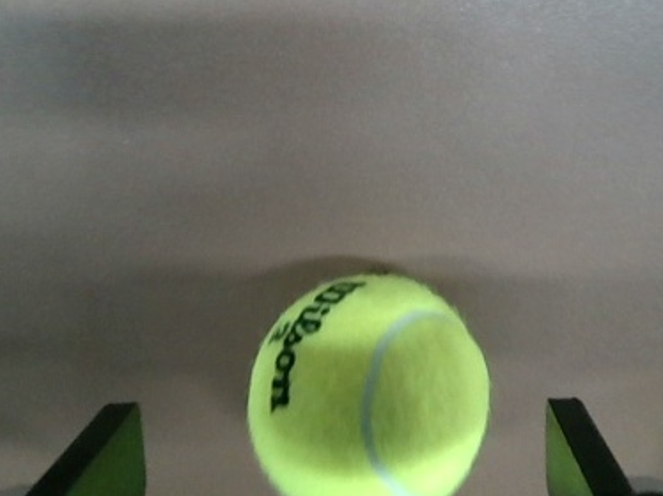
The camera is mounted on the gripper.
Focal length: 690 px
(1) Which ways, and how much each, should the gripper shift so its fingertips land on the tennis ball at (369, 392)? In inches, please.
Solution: right 0.2 in / up 0.3 in / back 0.1 in
